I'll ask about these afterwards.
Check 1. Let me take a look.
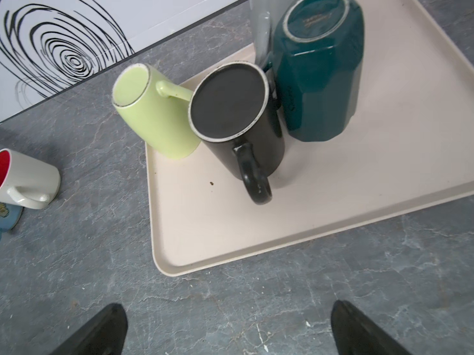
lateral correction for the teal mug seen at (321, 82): Right.
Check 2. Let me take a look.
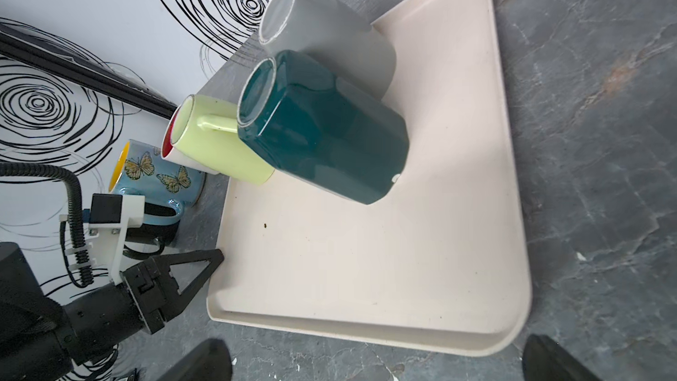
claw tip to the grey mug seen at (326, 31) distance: 223 millimetres.
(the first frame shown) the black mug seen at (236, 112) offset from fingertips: 5 millimetres right, 61 millimetres up, 135 millimetres forward.
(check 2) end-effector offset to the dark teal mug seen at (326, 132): 34 millimetres left, 22 millimetres up, 132 millimetres forward.
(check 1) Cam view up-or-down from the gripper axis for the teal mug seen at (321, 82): Up.
